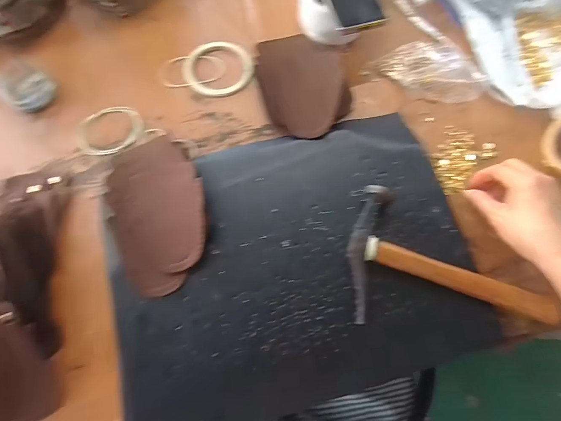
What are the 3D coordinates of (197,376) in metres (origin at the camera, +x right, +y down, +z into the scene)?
(-0.084, 0.172, 0.338)

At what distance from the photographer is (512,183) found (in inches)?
13.04

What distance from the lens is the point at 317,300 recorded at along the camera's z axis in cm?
35.7

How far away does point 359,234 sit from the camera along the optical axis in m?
0.351

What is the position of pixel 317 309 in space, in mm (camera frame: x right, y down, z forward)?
(43, 111, 354)

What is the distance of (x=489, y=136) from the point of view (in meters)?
0.429

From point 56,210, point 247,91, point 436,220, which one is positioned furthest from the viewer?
point 247,91

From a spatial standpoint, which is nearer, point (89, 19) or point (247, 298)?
point (247, 298)

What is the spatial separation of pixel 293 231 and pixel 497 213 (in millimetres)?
232

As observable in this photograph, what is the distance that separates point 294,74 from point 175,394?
40.6 cm

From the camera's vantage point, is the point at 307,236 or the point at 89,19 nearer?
the point at 307,236

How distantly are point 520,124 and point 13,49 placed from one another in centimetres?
72.7

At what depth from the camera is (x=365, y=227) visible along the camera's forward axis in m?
0.354

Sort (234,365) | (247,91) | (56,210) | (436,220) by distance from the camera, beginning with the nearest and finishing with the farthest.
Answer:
1. (234,365)
2. (436,220)
3. (56,210)
4. (247,91)

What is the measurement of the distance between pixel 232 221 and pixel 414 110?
0.302 meters

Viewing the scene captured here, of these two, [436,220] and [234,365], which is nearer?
[234,365]

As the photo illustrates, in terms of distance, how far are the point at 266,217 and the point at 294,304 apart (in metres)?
0.107

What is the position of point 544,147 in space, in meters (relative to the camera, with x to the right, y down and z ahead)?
(0.359, -0.085, 0.405)

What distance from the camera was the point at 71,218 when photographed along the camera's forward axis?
0.417 m

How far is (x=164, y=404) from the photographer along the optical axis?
1.067 feet

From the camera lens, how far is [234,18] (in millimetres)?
526

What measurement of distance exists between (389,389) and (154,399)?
29.2 centimetres

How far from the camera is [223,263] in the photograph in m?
0.375
